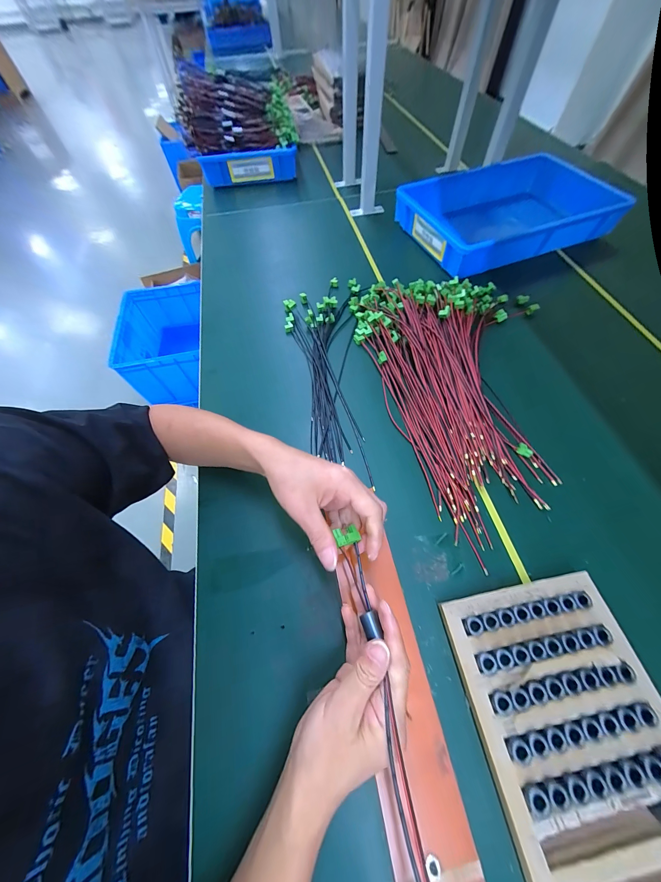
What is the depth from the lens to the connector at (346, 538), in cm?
30.0
